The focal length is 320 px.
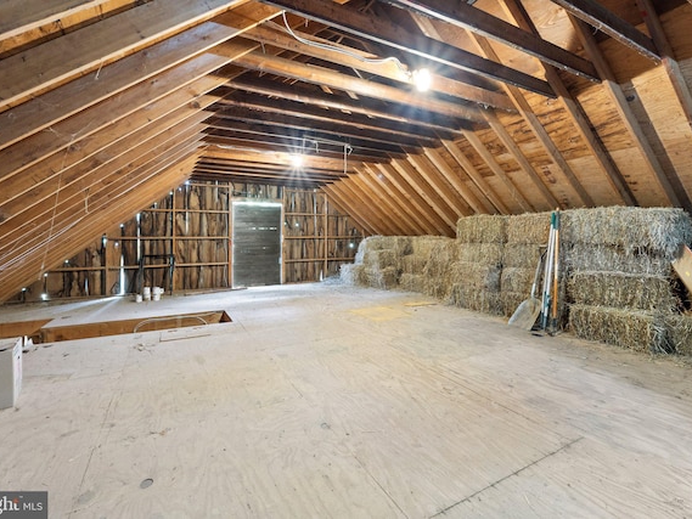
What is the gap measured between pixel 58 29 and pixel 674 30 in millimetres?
4119

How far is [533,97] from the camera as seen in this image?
362cm

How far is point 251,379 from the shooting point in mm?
2611

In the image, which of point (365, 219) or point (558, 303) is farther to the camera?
point (365, 219)

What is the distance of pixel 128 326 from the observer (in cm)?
480

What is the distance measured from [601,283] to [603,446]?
2632 mm

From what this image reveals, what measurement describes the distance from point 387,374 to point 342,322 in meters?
1.79

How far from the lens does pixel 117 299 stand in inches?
261

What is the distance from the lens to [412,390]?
238cm

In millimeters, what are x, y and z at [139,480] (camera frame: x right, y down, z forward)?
(-959, 1029, 1518)

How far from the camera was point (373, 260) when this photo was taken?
7725 mm

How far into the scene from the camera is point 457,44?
10.9ft

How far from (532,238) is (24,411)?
5578mm

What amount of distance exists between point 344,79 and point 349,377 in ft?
9.39

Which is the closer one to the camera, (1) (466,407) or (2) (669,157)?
(1) (466,407)

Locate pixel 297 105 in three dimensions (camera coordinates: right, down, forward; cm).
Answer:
(-60, -193, 405)

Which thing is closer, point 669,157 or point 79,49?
point 79,49

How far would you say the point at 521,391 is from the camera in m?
2.35

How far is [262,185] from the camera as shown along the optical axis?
8622mm

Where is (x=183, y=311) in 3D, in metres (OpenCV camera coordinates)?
(-2.67, 0.86, 5.35)

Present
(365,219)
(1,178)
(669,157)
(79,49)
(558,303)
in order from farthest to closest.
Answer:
(365,219), (558,303), (669,157), (1,178), (79,49)

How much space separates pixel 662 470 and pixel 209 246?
839cm

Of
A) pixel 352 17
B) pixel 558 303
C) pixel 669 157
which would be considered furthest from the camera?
pixel 558 303
